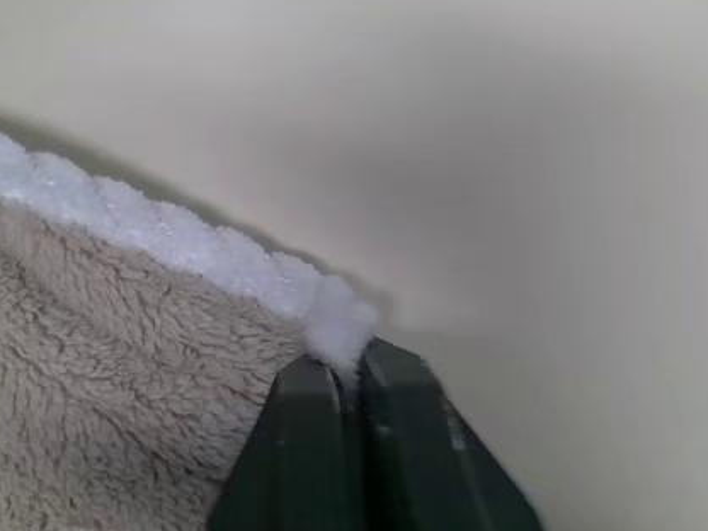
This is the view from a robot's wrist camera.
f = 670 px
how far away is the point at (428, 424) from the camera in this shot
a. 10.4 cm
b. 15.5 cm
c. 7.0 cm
c. 7.0 cm
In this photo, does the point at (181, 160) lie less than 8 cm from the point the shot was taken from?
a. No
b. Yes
a. No
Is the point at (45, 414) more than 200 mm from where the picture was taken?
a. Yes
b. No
b. No
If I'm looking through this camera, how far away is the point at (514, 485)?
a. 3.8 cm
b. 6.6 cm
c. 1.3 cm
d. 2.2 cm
b. 6.6 cm
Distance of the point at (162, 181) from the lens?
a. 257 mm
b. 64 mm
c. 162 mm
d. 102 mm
d. 102 mm
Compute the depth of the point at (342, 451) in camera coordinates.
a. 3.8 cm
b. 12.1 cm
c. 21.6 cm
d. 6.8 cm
d. 6.8 cm
